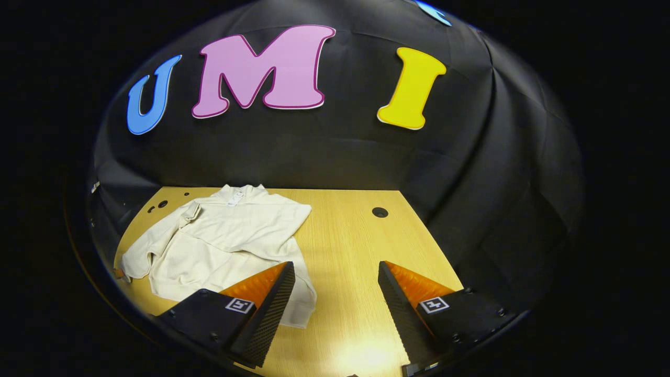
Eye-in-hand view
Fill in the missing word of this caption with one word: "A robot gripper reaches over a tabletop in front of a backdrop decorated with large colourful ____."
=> Letters
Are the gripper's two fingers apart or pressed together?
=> The two fingers are apart, so the gripper is open.
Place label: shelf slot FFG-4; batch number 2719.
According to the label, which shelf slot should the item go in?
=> The item should go in shelf slot FFG-4.
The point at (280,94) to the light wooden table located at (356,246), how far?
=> The Euclidean distance from the point at (280,94) to the light wooden table located at (356,246) measures 0.475 meters.
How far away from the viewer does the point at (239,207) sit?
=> From where the picture was taken, the point at (239,207) is about 0.467 meters away.
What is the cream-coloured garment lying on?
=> A light wooden table
